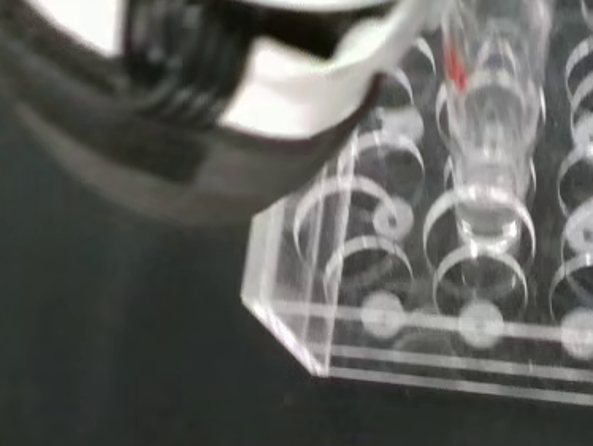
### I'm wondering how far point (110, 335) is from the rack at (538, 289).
11.0 centimeters

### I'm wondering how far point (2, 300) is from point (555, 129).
15.2 centimeters

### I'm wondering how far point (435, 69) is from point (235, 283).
7.7 centimeters

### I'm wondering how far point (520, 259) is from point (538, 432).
4.2 centimeters

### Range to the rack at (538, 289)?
23.4 centimeters

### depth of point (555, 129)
24.5 centimeters

